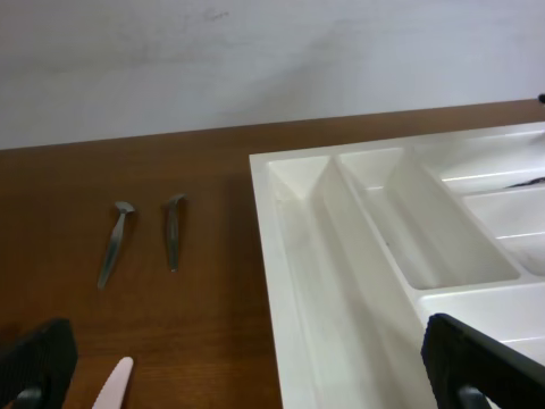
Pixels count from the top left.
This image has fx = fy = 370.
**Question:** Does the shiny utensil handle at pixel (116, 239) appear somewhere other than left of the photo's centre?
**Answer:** No

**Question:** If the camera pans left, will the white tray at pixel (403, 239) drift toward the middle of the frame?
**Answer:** No

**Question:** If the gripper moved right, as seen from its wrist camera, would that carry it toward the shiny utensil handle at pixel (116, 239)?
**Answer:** No

